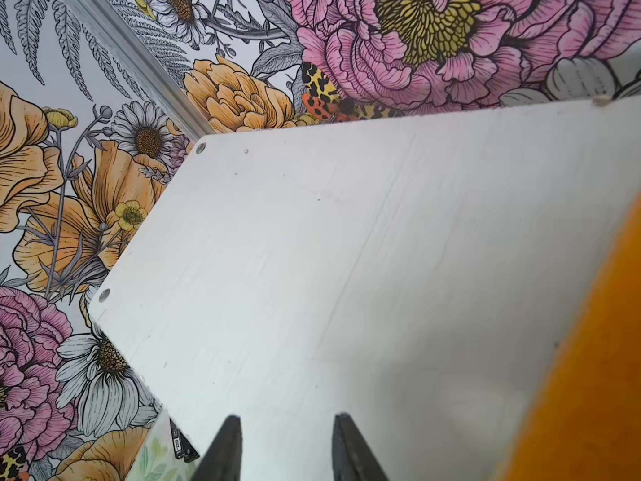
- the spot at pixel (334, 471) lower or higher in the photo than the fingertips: Lower
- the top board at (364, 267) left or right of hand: Right
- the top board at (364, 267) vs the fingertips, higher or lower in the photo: Higher
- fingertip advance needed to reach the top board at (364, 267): 6.3 cm
